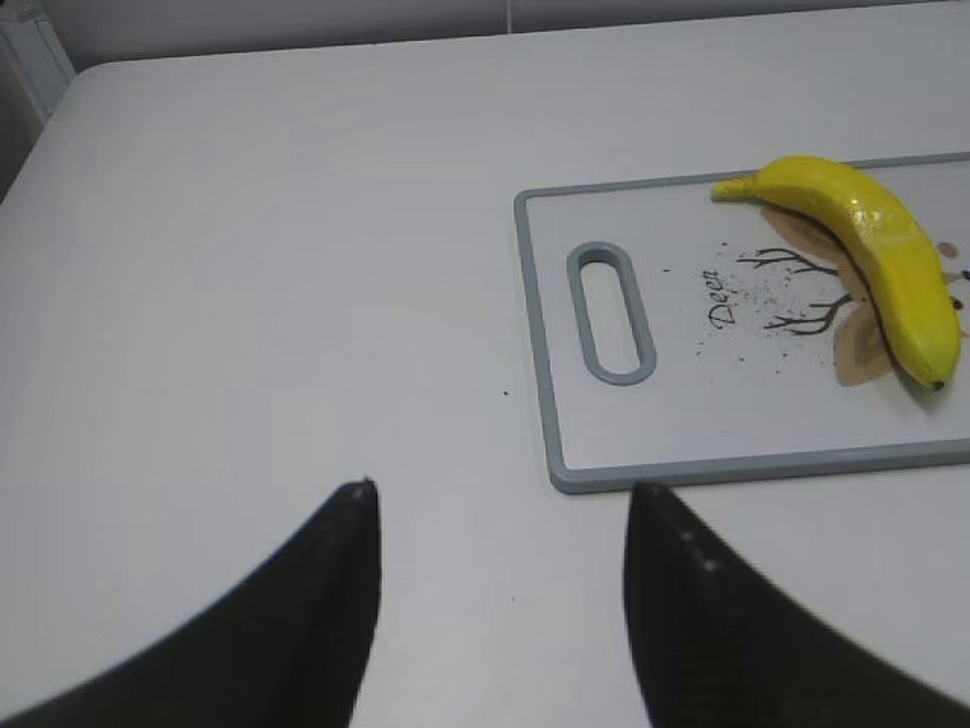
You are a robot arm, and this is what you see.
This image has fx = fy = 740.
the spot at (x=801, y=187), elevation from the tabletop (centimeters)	2.9
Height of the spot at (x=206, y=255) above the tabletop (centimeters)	0.0
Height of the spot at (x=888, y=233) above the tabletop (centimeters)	3.5
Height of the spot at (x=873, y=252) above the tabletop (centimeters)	3.1
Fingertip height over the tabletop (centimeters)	22.3
